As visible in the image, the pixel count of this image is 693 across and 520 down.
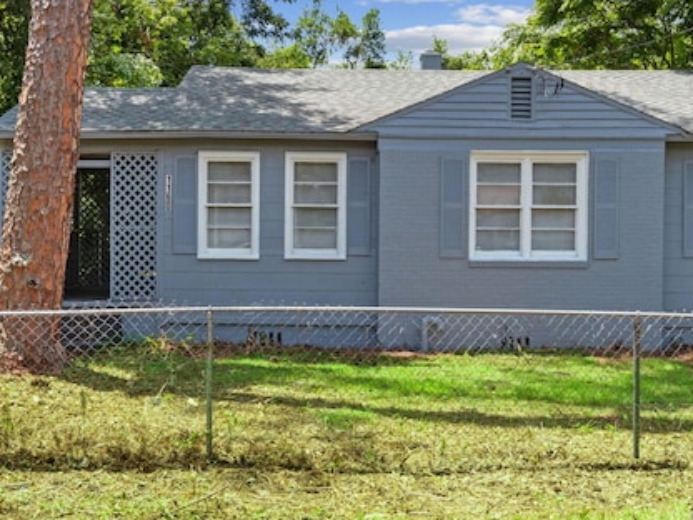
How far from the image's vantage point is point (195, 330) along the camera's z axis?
1073cm

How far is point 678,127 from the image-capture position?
421 inches

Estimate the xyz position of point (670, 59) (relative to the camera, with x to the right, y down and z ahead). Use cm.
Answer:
(814, -505, 2031)

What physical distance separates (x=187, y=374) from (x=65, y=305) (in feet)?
10.8

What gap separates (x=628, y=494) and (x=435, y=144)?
6.68m

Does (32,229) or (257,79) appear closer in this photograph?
(32,229)

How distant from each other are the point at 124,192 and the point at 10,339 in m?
3.95

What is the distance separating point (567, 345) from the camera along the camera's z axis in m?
10.9

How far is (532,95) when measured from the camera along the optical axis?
35.0 ft

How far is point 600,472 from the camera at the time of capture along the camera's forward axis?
5.15 meters

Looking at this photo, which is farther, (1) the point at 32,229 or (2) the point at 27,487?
(1) the point at 32,229

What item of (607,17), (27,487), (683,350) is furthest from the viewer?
(607,17)

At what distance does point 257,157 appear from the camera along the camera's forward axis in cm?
1102

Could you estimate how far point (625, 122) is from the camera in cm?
1064

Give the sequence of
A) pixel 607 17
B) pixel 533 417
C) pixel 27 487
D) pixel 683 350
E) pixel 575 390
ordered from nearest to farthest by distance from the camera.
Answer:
1. pixel 27 487
2. pixel 533 417
3. pixel 575 390
4. pixel 683 350
5. pixel 607 17

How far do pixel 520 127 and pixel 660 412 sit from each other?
4.84m

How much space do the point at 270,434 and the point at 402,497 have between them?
148cm

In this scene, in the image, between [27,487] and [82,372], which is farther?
[82,372]

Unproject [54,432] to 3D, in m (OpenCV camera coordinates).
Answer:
(-1.96, 1.15, 5.40)

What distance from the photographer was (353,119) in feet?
37.3

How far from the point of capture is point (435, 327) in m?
10.7

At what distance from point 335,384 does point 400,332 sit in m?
2.96

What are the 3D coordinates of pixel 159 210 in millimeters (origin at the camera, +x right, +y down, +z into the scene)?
(-2588, -680, 11085)
